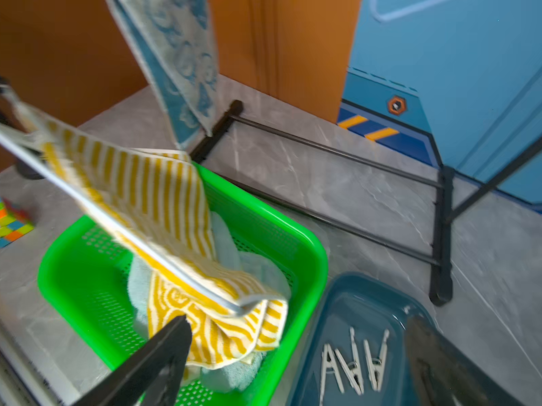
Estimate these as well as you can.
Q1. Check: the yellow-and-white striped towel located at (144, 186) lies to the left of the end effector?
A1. yes

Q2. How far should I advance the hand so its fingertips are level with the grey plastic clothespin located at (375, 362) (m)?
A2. 0.145 m from the fingertips.

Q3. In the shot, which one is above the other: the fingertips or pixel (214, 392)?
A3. In the shot, the fingertips are above pixel (214, 392).

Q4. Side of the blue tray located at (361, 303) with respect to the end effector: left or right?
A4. I'd say right.

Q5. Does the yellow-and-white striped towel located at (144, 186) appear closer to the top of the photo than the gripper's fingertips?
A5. Yes.

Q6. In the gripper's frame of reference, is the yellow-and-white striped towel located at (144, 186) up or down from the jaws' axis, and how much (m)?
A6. Move the gripper 0.045 m down.

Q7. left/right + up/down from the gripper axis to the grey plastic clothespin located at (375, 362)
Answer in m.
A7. It's 0.118 m right and 0.279 m down in the gripper's frame.

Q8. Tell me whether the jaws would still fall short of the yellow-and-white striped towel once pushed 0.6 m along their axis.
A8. no

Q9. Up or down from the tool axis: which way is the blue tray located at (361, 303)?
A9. To aim directly at the blue tray located at (361, 303), the end effector must shift, in its own frame, down.

